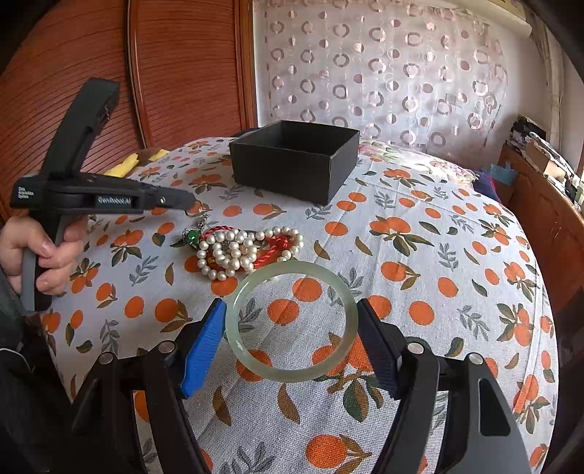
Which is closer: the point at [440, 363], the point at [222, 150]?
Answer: point at [440, 363]
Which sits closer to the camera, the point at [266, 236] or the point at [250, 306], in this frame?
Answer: point at [250, 306]
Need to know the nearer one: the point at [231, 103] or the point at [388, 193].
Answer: point at [388, 193]
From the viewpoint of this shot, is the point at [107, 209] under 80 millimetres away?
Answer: no
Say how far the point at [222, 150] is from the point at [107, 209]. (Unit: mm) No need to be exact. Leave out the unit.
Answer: 319
